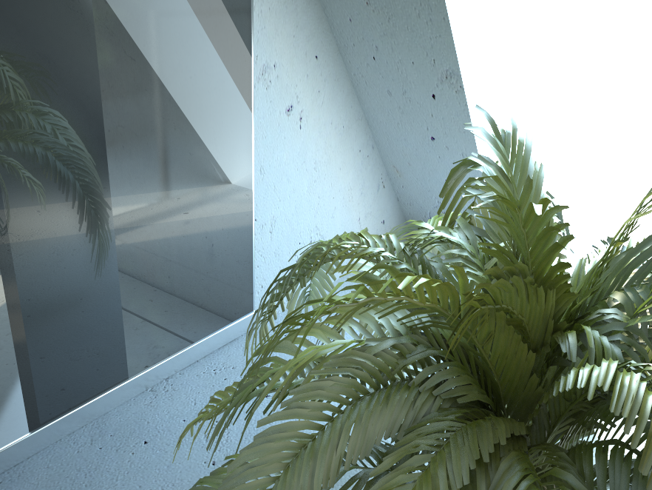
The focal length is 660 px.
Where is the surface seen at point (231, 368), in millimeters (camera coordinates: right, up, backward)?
(-271, -357, -1891)

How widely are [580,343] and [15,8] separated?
1167 millimetres

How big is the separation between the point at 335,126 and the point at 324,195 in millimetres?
234

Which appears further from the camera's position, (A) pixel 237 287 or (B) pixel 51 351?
(A) pixel 237 287

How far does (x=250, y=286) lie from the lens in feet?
6.68

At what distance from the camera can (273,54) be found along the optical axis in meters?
1.84

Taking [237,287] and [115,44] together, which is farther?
[237,287]

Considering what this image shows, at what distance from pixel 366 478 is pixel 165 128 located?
103 cm

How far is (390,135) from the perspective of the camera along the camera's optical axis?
232cm

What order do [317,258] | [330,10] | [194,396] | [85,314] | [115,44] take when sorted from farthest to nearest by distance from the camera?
[330,10] → [194,396] → [85,314] → [115,44] → [317,258]

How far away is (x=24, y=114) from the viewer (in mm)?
1307

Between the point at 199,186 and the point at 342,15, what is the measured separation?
2.22ft

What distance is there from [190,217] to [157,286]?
0.20 meters

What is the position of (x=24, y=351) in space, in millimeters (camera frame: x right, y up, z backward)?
(-662, -233, -1448)

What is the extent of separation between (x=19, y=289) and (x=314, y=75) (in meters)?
1.06

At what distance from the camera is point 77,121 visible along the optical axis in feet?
4.61

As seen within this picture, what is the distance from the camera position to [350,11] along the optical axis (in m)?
1.91

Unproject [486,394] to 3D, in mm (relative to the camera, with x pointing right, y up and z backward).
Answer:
(234, -219, -954)

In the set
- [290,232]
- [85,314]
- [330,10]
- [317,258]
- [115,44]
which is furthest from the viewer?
[290,232]

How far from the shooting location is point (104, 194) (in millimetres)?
1510

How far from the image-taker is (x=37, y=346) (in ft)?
4.83

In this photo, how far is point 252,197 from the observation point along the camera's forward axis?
1932 millimetres

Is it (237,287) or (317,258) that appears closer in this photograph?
(317,258)
